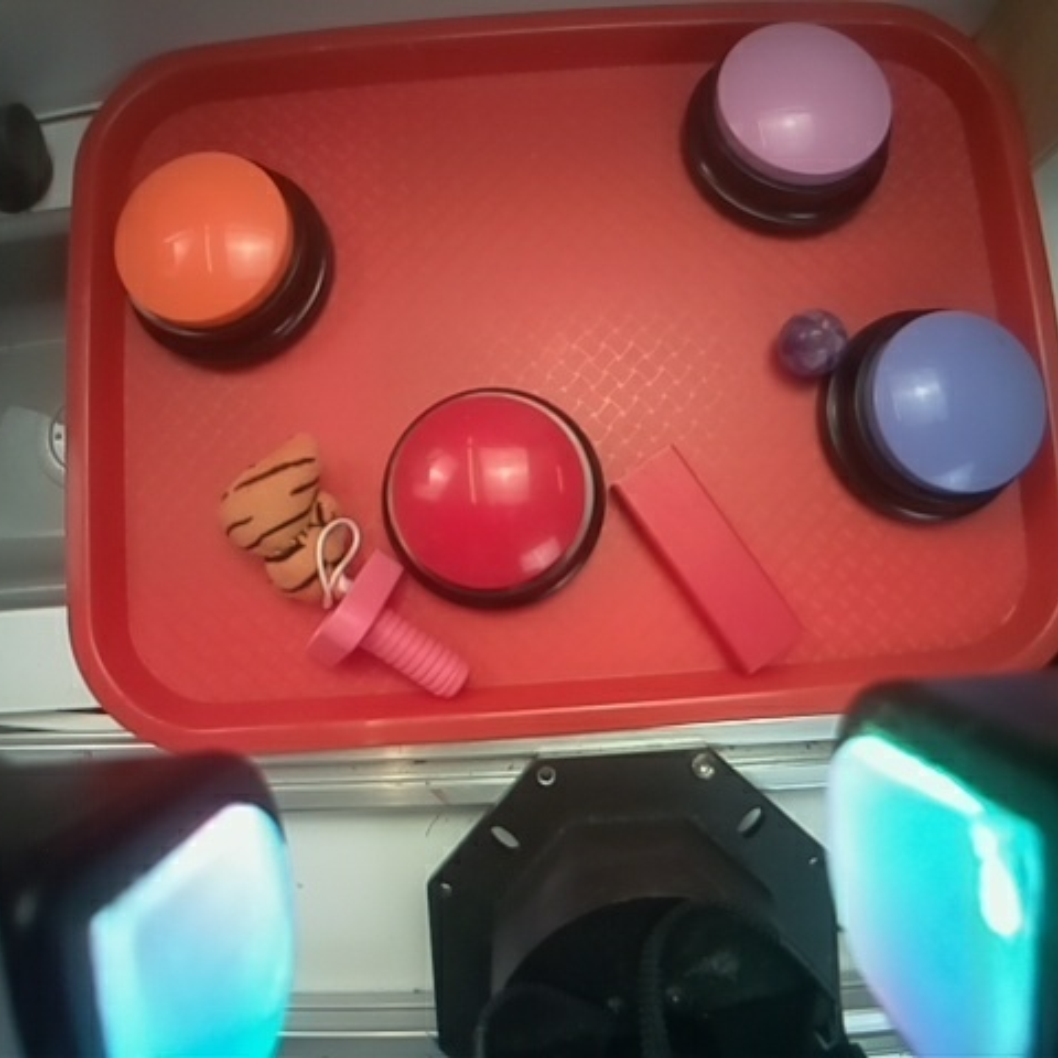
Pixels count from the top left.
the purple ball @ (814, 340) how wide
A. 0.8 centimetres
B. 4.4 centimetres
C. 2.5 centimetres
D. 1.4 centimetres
C
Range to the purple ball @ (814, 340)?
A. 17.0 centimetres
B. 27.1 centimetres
B
